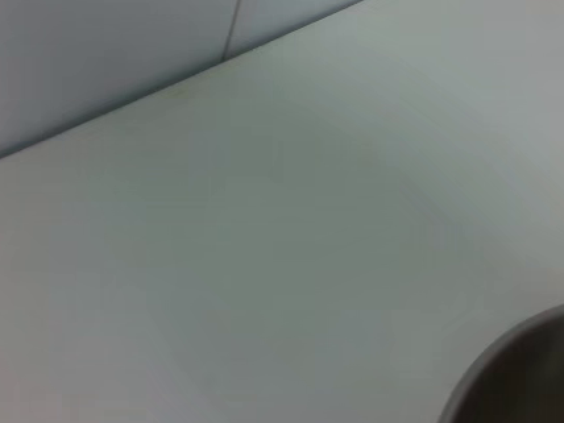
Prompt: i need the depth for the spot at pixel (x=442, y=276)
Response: around 38.3 centimeters

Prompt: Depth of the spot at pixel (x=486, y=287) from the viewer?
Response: around 38.6 centimeters

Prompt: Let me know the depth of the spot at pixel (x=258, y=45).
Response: around 49.5 centimeters

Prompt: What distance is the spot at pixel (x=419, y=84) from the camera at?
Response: around 50.5 centimeters

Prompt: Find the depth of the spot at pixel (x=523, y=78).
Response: around 54.7 centimeters

